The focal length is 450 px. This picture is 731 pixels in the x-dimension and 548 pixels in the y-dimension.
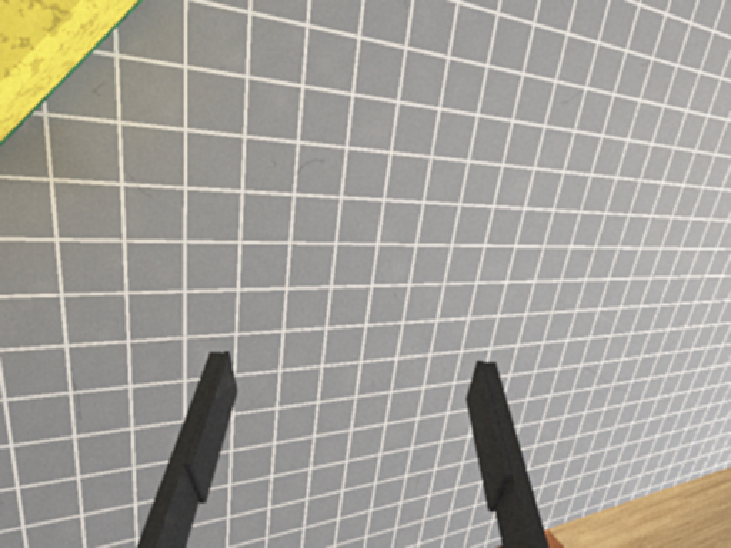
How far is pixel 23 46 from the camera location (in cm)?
7.8

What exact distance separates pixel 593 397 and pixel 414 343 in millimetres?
134

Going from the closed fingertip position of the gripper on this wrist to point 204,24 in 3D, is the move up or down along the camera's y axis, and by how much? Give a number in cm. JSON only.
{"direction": "up", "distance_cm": 9.1}

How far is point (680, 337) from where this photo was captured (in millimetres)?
270

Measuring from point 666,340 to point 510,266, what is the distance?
0.141 m

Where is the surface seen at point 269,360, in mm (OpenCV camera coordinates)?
(-35, 31, 162)

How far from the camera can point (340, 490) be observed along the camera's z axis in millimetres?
199

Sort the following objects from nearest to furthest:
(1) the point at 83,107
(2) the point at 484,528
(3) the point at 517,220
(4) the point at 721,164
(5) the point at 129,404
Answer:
(1) the point at 83,107 < (5) the point at 129,404 < (3) the point at 517,220 < (4) the point at 721,164 < (2) the point at 484,528

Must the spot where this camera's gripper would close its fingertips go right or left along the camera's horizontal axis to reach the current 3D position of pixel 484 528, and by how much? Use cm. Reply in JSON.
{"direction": "right", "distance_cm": 7.1}

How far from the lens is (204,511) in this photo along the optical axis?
17.4 cm

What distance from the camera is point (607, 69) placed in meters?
0.178

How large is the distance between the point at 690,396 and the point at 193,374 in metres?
0.317

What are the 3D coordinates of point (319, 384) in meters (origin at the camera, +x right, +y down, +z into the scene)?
(-0.018, 0.043, 0.175)

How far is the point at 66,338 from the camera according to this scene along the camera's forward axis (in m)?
0.133

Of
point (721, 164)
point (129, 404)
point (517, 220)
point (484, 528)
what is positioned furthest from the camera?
point (484, 528)

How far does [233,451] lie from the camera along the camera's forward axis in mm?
170

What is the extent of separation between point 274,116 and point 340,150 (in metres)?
0.023

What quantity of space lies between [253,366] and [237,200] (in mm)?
60

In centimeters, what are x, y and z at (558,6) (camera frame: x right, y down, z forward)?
(6.9, -9.6, 16.0)

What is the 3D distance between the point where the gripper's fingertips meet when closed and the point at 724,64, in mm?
227

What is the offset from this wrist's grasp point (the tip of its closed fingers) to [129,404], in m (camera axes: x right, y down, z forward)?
(-0.075, 0.018, 0.039)

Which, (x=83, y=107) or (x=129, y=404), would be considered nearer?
(x=83, y=107)

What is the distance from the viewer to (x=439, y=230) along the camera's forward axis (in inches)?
6.79

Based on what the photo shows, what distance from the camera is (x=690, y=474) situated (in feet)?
1.127

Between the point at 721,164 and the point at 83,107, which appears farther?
the point at 721,164

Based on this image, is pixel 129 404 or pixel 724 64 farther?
pixel 724 64

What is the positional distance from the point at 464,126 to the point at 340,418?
12.5cm
